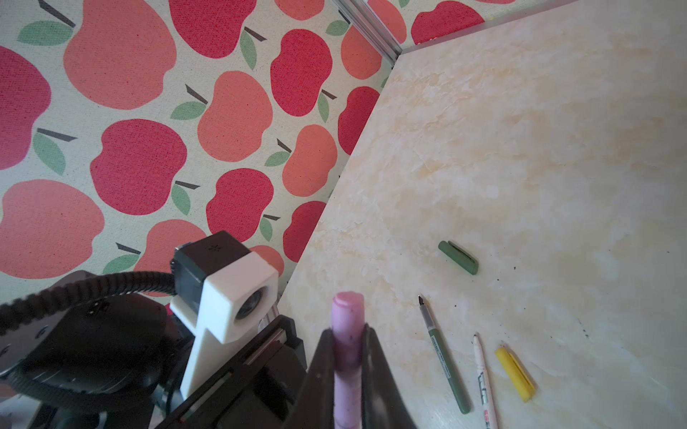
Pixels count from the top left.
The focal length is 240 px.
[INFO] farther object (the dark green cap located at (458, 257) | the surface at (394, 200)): the surface at (394, 200)
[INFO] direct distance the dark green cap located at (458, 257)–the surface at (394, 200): 16.8 centimetres
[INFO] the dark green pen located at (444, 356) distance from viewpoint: 28.4 centimetres
